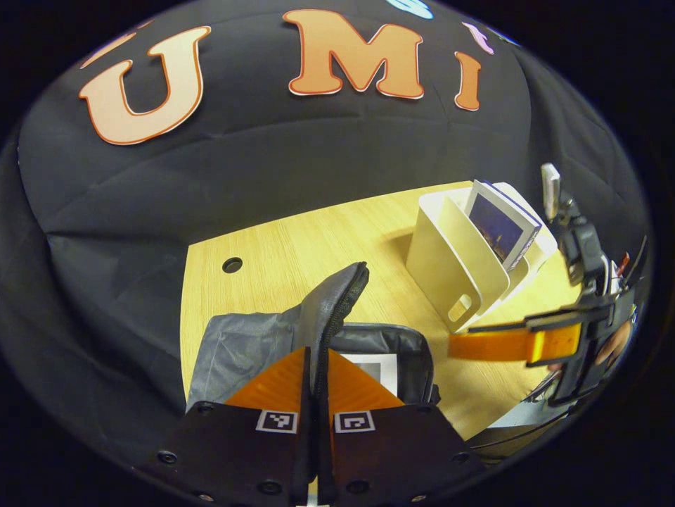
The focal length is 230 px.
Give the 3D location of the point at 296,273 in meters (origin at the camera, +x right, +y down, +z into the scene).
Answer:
(-0.097, 0.054, 0.526)

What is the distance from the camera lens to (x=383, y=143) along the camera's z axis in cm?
58.1

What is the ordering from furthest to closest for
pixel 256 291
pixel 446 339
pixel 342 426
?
pixel 256 291 > pixel 446 339 > pixel 342 426

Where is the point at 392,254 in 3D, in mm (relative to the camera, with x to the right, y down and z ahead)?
(143, 3, 567)

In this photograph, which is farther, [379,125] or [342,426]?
[379,125]

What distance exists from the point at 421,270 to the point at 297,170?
422 millimetres

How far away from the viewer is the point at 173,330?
0.65 meters

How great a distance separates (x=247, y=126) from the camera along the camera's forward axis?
403 millimetres

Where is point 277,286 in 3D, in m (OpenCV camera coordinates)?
(-0.137, 0.087, 0.498)

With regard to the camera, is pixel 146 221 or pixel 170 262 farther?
pixel 170 262

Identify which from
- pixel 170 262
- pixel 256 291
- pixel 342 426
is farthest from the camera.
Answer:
pixel 170 262

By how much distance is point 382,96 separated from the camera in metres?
0.45

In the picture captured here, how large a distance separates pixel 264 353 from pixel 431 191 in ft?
2.68

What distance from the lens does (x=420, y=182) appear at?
0.78 metres

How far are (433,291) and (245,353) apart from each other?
15.79 inches

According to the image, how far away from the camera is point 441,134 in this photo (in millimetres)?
604

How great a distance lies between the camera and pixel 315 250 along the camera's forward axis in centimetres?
58.3

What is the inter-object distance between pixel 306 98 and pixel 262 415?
1.902 ft

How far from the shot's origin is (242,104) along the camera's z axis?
13.88 inches

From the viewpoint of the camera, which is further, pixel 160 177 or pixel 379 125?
pixel 379 125

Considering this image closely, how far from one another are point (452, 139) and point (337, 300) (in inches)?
32.40

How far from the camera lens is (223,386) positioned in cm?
29.4

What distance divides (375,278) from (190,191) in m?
0.53
